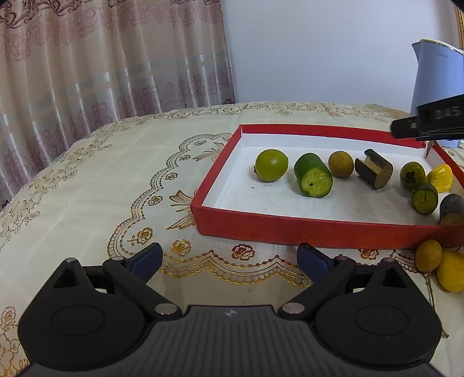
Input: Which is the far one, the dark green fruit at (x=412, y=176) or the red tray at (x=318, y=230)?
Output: The dark green fruit.
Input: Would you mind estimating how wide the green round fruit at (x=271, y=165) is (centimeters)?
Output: 3.6 centimeters.
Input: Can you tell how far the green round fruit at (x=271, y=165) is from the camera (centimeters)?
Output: 22.0 centimeters.
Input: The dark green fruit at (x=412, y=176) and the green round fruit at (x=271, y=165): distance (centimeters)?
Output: 16.6 centimeters.
